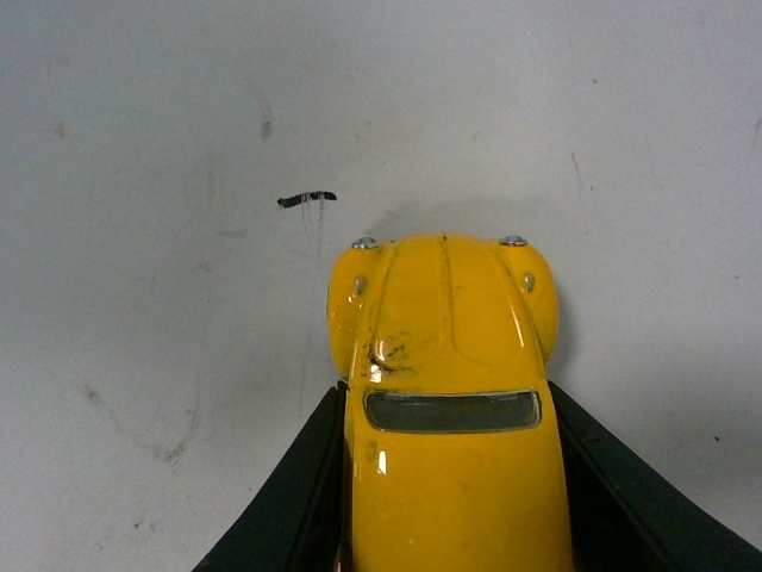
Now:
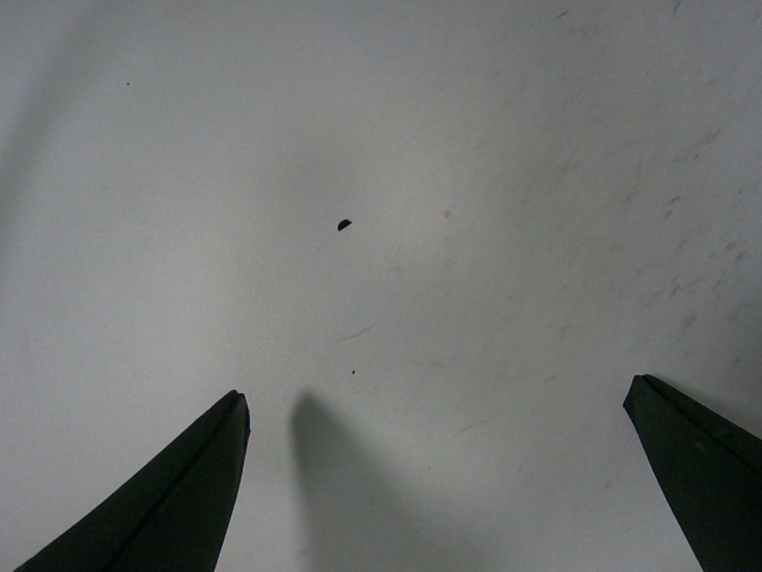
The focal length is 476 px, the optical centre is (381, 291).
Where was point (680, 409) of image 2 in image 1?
on the gripper
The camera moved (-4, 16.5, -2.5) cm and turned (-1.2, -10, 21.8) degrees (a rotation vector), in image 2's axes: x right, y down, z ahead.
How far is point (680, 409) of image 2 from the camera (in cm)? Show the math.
Match in image 1: it moves with the camera, so can't triangulate
Depth by eye ~ 8.4 cm
